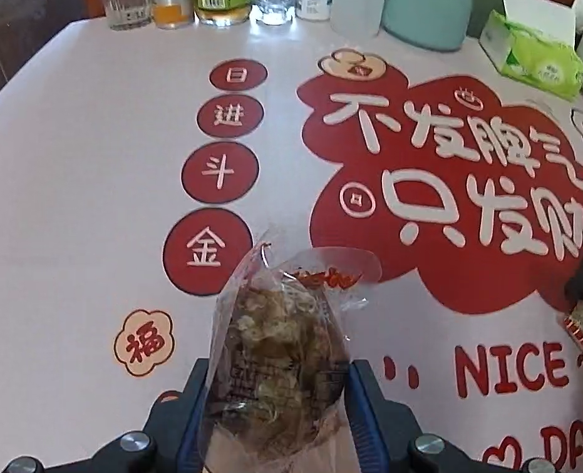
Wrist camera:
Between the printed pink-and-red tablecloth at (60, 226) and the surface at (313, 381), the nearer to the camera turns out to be the surface at (313, 381).
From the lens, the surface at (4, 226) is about 0.232 m away.
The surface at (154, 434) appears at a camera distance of 0.072 m.
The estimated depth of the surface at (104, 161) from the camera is 0.272 m.
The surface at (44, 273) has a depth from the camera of 0.213 m.
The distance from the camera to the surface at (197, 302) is 0.210 m.
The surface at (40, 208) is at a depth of 0.243 m.
